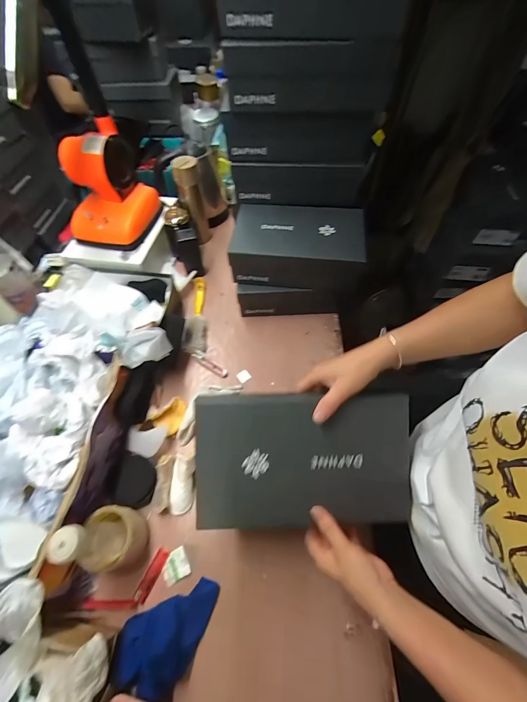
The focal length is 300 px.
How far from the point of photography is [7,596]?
383 mm

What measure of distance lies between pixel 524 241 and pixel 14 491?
4.038 feet

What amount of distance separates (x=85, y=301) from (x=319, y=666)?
87.6 centimetres

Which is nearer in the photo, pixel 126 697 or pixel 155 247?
pixel 126 697

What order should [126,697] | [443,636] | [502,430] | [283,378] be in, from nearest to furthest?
[502,430] < [443,636] < [126,697] < [283,378]

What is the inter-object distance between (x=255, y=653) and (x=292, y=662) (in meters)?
0.058

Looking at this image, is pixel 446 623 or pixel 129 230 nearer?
pixel 446 623

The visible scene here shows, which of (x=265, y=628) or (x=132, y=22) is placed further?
(x=132, y=22)

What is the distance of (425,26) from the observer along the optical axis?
61.6 centimetres

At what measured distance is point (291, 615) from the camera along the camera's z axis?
0.488 meters

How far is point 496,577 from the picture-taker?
0.253 metres

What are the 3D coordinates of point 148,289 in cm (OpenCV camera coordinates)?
(-29.3, -15.6, 76.2)

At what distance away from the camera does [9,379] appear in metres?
0.528

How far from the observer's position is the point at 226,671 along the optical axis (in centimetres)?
45.2

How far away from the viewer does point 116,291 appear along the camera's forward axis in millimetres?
783

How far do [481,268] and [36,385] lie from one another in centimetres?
110.6

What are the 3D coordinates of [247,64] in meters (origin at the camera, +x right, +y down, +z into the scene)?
(-0.029, -0.509, 0.533)

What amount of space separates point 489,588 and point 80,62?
41.39 inches

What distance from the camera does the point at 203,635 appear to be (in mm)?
471

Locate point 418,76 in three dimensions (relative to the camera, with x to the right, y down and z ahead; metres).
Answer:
(0.377, -0.670, 0.730)

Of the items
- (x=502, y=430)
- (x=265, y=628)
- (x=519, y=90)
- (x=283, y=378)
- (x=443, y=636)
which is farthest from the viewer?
(x=519, y=90)

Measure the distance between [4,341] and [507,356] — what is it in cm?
74.2

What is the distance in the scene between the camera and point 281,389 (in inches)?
27.04
